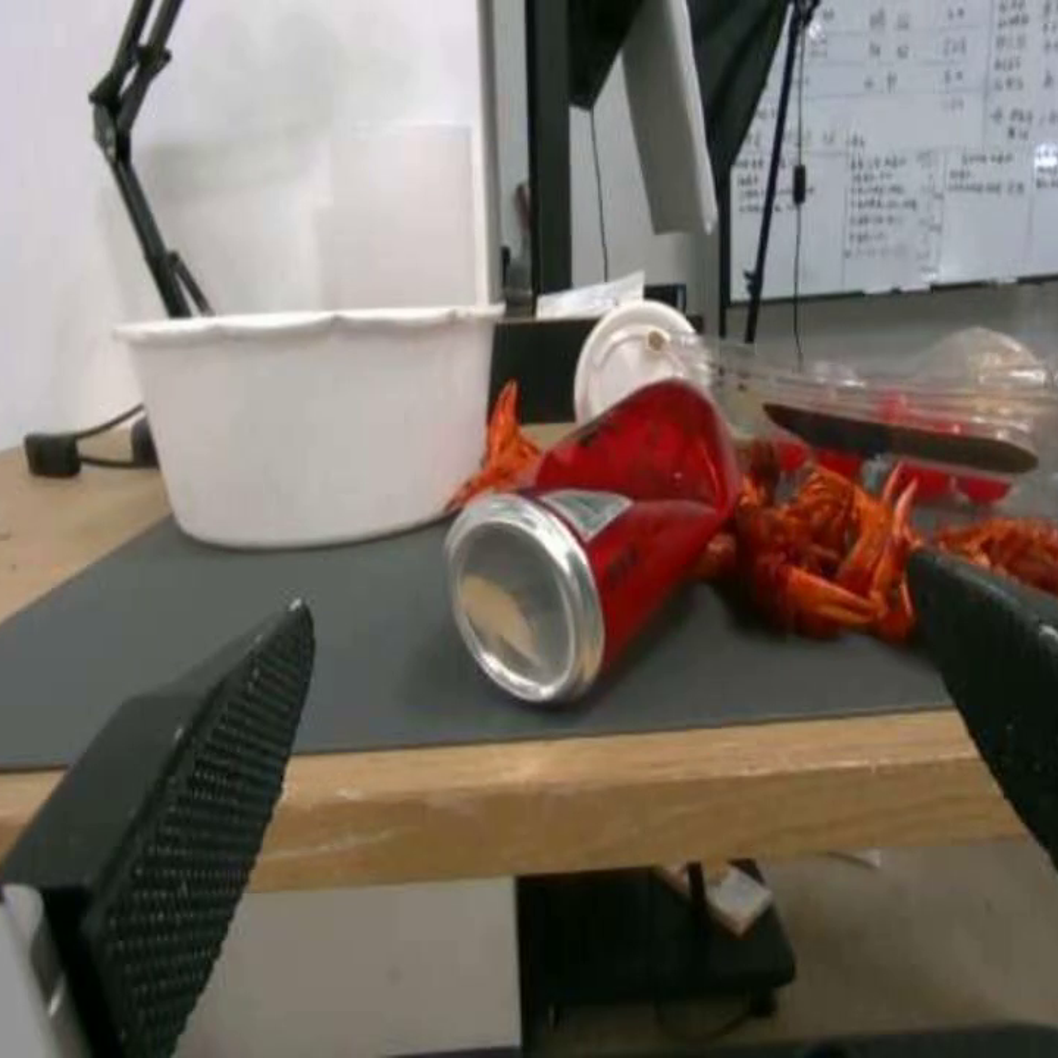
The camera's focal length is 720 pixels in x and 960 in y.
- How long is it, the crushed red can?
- approximately 11.9 centimetres
